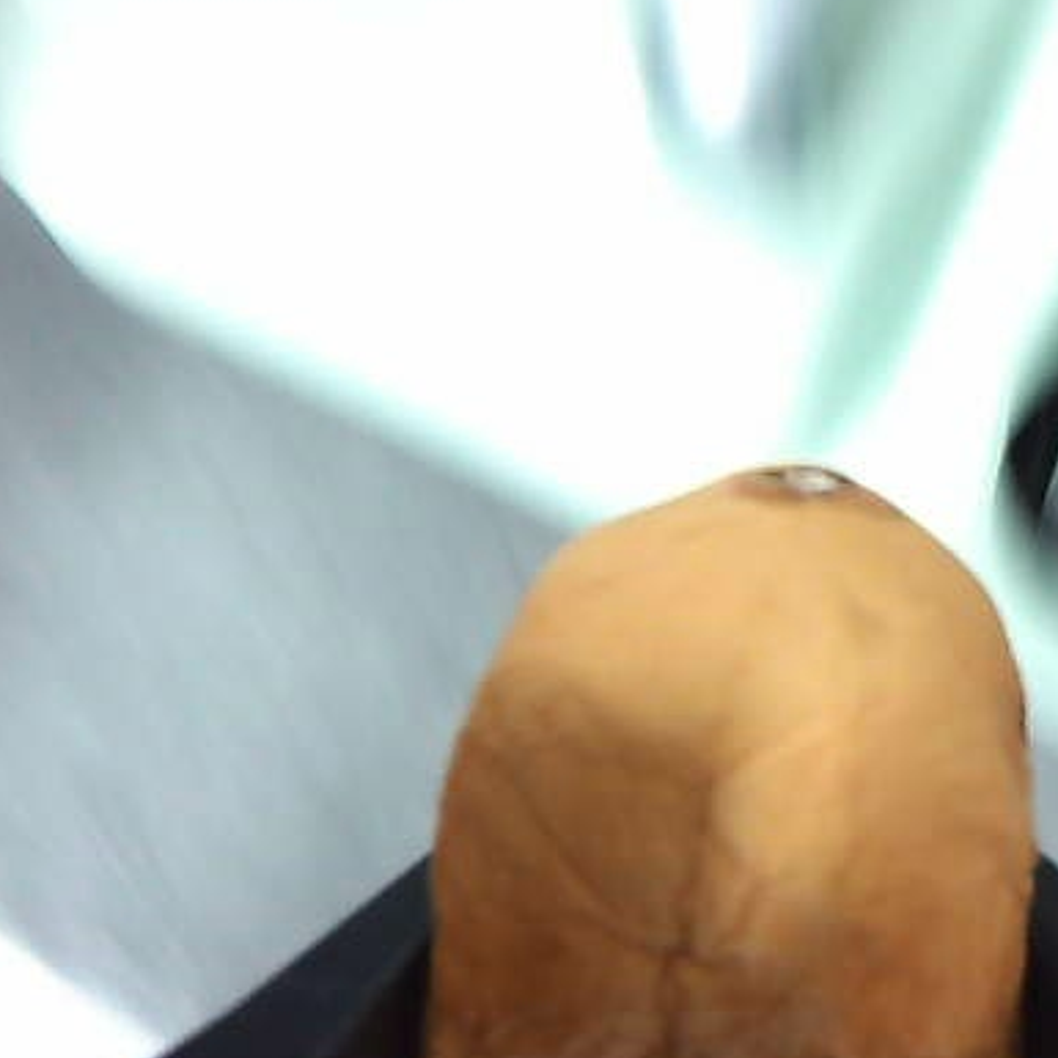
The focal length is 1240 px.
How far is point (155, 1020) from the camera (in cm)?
35.9
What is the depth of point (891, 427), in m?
0.220
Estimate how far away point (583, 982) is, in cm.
8.6
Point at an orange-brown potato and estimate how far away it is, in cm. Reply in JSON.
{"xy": [735, 858], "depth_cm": 8.4}
